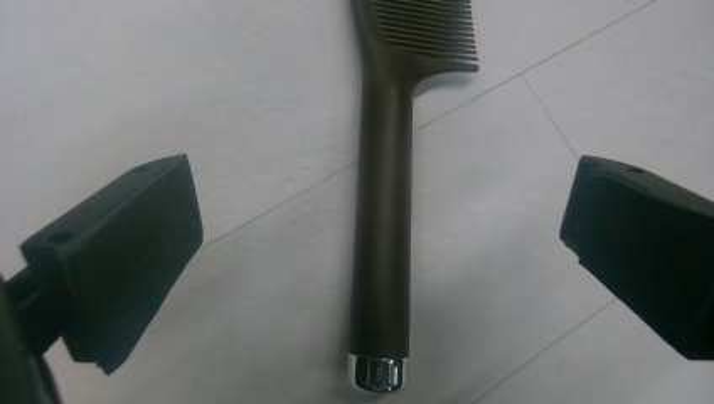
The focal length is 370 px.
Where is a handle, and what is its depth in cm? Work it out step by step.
Location: (383, 234)
Endpoints: (378, 357), (383, 76)
Apparent size = √((383 - 378)² + (357 - 76)²) = 281 px
True size ≈ 9.6 cm
Distance from the camera = focal length × true size / apparent size = 370 × 9.6 / 281 = 12.6 cm
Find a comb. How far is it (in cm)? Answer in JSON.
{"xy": [415, 34], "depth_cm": 14.2}
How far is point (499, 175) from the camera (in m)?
0.141
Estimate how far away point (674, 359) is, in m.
0.135
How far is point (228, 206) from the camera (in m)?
0.130
